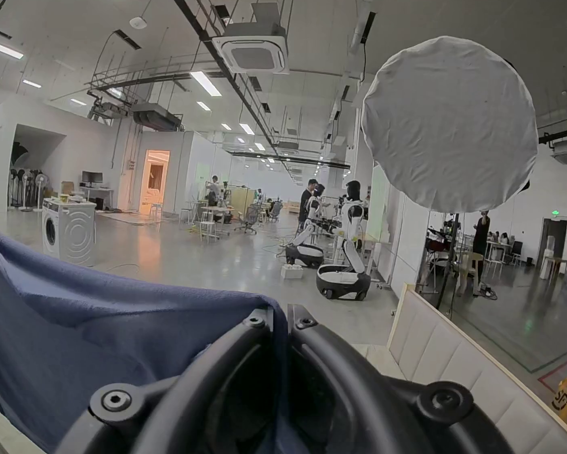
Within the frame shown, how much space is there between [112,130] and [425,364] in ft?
28.47

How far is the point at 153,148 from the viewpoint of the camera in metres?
5.91

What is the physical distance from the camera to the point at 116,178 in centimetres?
589.8

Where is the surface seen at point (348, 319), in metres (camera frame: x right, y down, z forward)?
(0.703, 1.005, 2.310)

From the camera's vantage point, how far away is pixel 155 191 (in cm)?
630.0

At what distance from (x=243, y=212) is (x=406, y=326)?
5.43 meters

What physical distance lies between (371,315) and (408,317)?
1.72 m

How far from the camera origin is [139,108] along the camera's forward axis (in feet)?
16.14

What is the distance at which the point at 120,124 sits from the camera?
5.66 metres

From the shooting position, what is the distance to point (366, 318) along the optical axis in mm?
2318

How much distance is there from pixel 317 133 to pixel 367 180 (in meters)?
2.78

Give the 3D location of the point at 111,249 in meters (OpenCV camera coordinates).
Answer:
(-2.861, 0.425, 3.130)

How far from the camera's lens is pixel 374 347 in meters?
1.04

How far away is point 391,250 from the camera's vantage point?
3172mm

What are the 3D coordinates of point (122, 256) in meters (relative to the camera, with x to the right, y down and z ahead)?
(-2.490, 0.503, 2.997)

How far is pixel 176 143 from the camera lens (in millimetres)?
5941

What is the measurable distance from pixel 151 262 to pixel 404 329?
10.839ft
